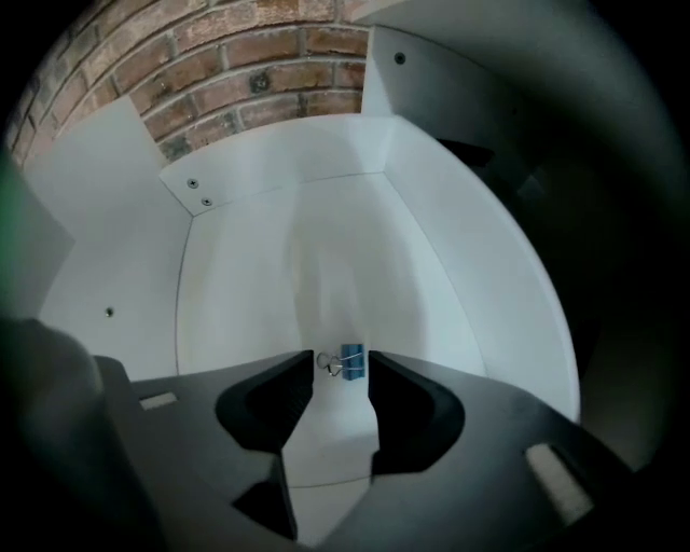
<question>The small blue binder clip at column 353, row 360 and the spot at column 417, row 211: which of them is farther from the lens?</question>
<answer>spot at column 417, row 211</answer>
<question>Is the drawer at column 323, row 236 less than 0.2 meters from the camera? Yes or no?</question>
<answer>Yes</answer>
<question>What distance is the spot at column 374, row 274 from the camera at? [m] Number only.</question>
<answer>0.151</answer>
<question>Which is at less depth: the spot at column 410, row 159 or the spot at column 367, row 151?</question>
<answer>spot at column 410, row 159</answer>
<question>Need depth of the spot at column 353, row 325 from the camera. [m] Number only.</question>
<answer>0.135</answer>
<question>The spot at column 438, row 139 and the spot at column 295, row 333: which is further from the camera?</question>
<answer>spot at column 438, row 139</answer>
